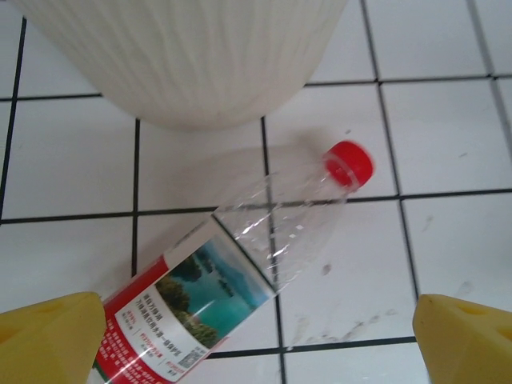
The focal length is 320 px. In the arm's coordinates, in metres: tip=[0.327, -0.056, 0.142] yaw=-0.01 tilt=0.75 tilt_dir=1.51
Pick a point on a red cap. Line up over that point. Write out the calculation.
Red cap: at (350, 162)
Spot straight below the gripper: (250, 299)
Gap right in the picture ≈ 0.061 m
Gap up in the picture ≈ 0.082 m
Picture right, in the arm's axes = (cos(yaw), sin(yaw)) = (cos(-0.01), sin(-0.01)) = (1.000, -0.010)
Picture up, in the arm's axes = (-sin(yaw), cos(yaw)) = (0.010, 1.000)
Move = gap right × picture right + gap up × picture up = 0.061 × (1.000, -0.010) + 0.082 × (0.010, 1.000) = (0.062, 0.081) m
New position = tip + move = (0.327, -0.056) + (0.062, 0.081) = (0.389, 0.025) m
Distance to move = √(0.062² + 0.081²) = 0.102 m
Lined up to begin with (within 0.02 m)? 0.102 ≥ 0.02, so no
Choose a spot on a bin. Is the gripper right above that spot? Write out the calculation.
Bin: at (183, 57)
Spot straight below the gripper: (250, 299)
Gap right in the picture ≈ -0.035 m
Gap up in the picture ≈ 0.112 m
Picture right, in the arm's axes = (cos(yaw), sin(yaw)) = (cos(-0.01), sin(-0.01)) = (1.000, -0.010)
Picture up, in the arm's axes = (-sin(yaw), cos(yaw)) = (0.010, 1.000)
Move = gap right × picture right + gap up × picture up = -0.035 × (1.000, -0.010) + 0.112 × (0.010, 1.000) = (-0.034, 0.112) m
New position = tip + move = (0.327, -0.056) + (-0.034, 0.112) = (0.293, 0.056) m
Distance to move = √((-0.034)² + 0.112²) = 0.117 m
Lined up (within 0.02 m)? 0.117 ≥ 0.02, so no
